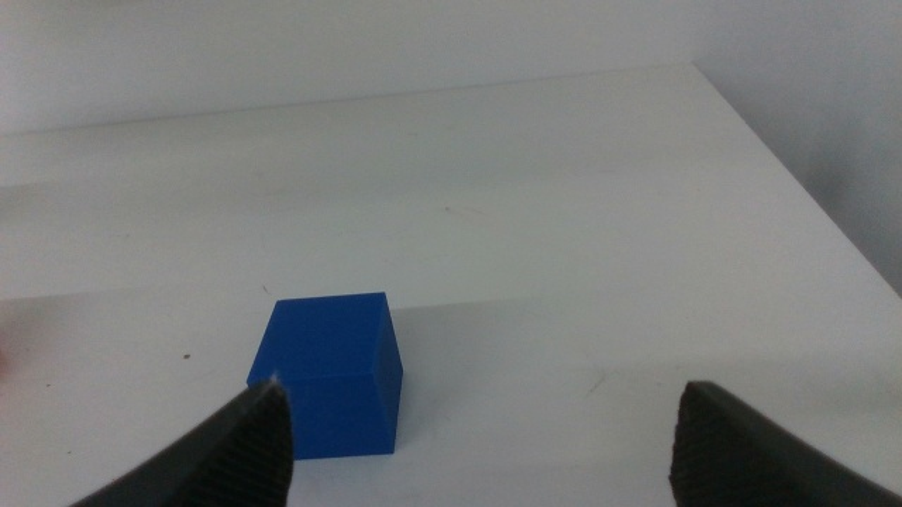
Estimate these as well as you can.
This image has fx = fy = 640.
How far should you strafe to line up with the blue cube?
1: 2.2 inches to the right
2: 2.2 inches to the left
2: 2.2 inches to the left

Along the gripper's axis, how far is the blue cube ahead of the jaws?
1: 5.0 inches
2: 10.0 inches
1: 5.0 inches

